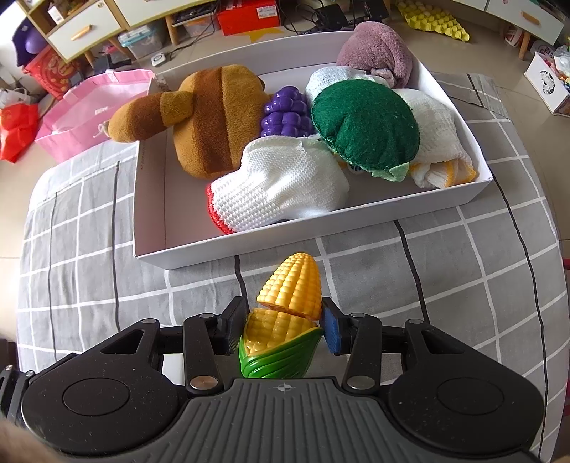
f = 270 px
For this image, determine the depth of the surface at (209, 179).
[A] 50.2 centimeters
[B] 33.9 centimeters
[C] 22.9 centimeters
C
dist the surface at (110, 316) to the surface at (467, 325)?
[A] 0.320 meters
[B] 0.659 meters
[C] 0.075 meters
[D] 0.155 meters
A
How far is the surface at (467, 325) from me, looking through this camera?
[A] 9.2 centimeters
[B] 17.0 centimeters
B
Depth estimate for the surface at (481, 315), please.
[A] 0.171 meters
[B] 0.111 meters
A
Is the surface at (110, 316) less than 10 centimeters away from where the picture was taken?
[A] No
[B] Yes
A
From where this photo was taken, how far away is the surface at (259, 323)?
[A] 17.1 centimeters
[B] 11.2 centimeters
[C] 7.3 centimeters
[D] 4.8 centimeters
B
